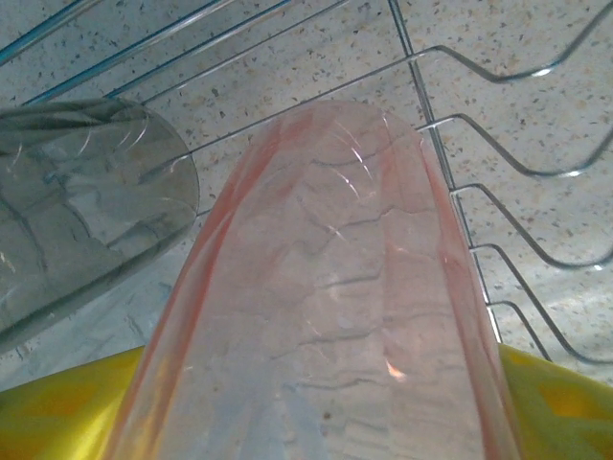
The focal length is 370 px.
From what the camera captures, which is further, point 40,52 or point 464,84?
point 40,52

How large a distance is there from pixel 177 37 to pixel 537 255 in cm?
22.3

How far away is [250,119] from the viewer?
20.0 centimetres

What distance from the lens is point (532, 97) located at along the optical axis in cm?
17.6

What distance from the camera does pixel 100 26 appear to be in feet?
0.65

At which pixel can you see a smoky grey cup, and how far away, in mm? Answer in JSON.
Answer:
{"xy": [86, 211], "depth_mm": 121}

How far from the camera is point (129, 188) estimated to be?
0.472ft

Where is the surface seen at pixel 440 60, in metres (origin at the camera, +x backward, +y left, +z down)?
(-0.178, -0.064, -0.081)

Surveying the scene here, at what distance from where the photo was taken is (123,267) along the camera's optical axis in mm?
138

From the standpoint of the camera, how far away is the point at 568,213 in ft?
0.62

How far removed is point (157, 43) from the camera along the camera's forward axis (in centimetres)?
19.7

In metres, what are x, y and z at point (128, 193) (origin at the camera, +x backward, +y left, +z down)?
(-0.143, 0.068, -0.014)

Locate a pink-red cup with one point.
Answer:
(335, 278)

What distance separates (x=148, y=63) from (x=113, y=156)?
0.284 feet

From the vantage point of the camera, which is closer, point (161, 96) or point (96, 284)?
point (96, 284)

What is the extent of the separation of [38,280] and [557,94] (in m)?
0.22

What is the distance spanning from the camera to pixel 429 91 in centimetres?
18.3

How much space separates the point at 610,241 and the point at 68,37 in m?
0.31

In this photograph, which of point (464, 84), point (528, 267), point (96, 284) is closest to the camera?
point (96, 284)
